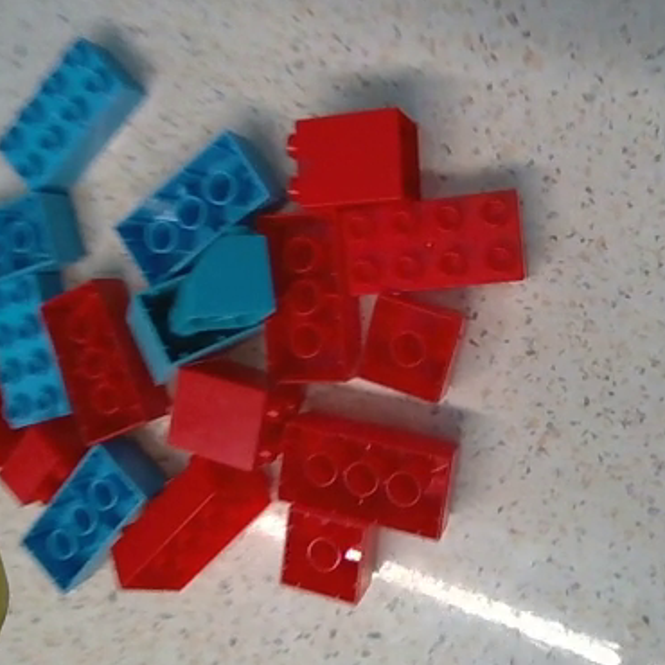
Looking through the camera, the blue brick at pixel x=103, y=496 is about 30.0 cm away.
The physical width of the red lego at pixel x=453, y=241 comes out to 3.1 cm.
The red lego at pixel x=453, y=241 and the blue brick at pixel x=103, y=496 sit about 18.3 cm from each other.
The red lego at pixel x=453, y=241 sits 24.7 cm from the camera.
